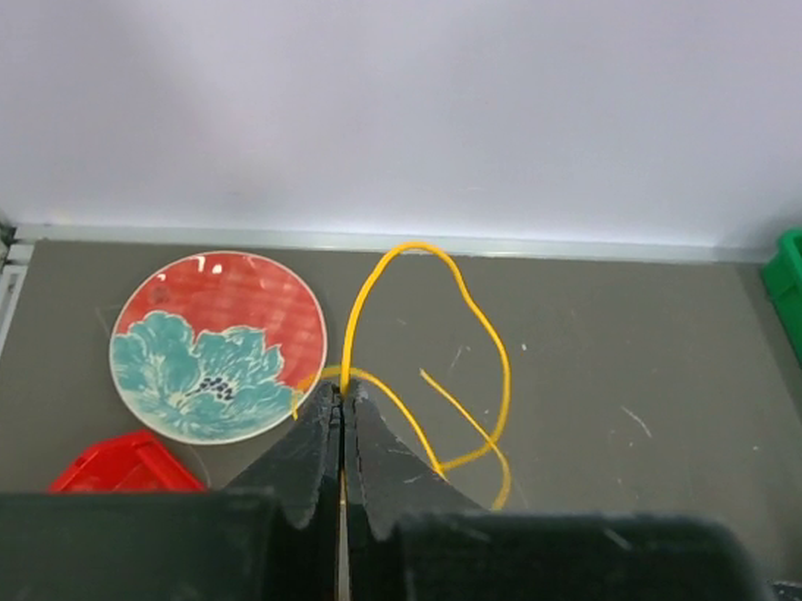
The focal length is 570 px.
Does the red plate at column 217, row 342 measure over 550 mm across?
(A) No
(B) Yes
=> (A) No
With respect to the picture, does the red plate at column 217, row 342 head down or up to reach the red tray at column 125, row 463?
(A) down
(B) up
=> (A) down
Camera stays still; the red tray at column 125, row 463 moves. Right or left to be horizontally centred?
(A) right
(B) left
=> (A) right
